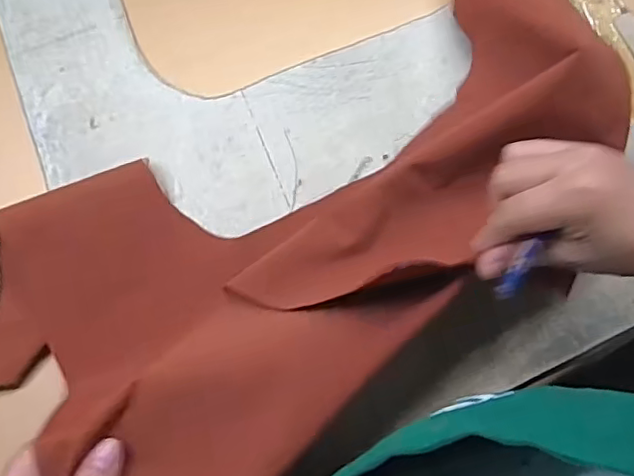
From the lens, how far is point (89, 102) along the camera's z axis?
1.457ft

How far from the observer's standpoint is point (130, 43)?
45.0cm

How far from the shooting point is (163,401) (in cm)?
32.5

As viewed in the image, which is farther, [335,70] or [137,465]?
[335,70]

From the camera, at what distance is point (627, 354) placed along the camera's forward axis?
2.679 ft

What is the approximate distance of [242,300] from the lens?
14.92 inches

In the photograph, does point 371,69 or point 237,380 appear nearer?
point 237,380

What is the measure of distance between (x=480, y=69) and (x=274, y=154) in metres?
0.161

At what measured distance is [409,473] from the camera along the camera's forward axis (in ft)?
0.908

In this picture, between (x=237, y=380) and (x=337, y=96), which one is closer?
(x=237, y=380)

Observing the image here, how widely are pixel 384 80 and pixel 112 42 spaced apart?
21.3 centimetres

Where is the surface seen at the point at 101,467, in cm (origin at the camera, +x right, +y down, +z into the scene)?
(-10.3, 11.1, 31.6)

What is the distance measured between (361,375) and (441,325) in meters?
0.090

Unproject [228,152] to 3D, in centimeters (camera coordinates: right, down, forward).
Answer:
(-6.2, -6.6, 42.7)

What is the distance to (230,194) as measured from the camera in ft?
1.386

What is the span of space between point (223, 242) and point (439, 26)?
0.232 m

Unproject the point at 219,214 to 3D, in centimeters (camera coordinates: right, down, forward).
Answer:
(-6.6, -2.0, 42.1)

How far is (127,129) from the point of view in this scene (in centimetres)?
43.4

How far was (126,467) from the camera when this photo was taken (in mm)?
324

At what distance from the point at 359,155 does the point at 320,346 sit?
0.516 feet
